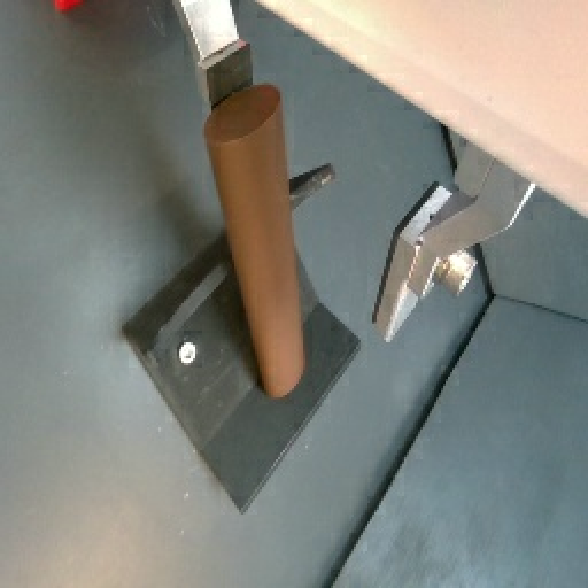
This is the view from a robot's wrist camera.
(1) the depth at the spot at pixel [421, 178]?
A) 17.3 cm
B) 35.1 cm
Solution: B
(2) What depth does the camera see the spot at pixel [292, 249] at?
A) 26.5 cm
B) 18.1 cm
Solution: B
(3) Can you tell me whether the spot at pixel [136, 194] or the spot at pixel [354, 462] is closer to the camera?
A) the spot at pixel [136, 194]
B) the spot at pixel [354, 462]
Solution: A
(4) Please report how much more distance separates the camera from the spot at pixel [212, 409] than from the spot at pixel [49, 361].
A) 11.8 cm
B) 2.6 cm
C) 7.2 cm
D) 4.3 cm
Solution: D
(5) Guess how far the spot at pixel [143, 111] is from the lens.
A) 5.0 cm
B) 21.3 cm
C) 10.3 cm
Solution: B
